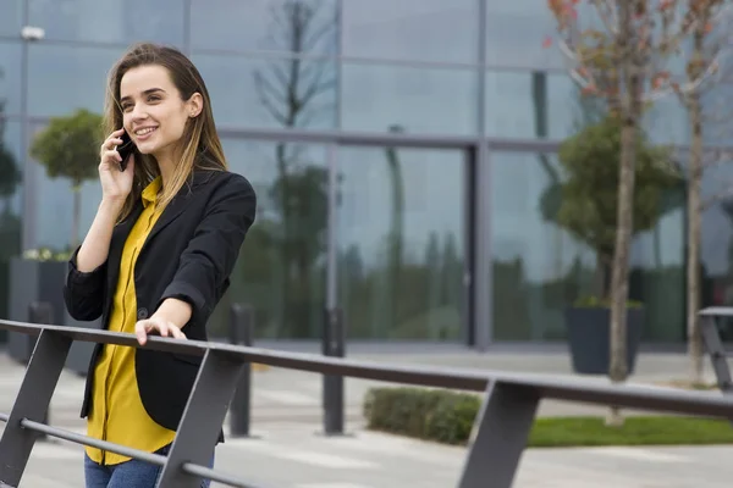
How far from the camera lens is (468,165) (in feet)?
69.6

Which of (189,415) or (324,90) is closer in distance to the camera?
(189,415)

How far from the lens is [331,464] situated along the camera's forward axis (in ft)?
30.7

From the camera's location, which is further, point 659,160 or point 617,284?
point 659,160

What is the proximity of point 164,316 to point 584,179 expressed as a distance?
14748mm

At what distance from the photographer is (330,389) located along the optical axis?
430 inches

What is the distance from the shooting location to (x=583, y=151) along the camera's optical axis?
1748 cm

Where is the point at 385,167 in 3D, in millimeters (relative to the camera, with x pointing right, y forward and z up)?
(269, 20797, 1085)

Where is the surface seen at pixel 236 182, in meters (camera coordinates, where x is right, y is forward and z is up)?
(-0.31, 3.45, 0.15)

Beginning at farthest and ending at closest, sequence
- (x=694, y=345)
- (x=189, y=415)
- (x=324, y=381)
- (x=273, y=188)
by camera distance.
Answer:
(x=273, y=188)
(x=694, y=345)
(x=324, y=381)
(x=189, y=415)

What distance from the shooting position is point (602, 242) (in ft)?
58.6

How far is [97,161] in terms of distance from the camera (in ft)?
51.5

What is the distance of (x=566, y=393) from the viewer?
2.04m

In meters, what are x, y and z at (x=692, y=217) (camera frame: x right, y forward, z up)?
(3.50, 15.73, 0.28)

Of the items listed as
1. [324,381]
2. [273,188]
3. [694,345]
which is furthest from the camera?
[273,188]

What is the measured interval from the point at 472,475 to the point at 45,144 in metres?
14.4

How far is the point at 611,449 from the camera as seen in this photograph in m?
10.3

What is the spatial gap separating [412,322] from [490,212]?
6.38 ft

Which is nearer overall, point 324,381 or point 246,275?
point 324,381

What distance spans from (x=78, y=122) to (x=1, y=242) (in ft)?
11.8

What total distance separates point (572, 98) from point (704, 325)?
13791 mm

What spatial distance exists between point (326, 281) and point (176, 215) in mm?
17106

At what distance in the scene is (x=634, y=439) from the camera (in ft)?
35.2
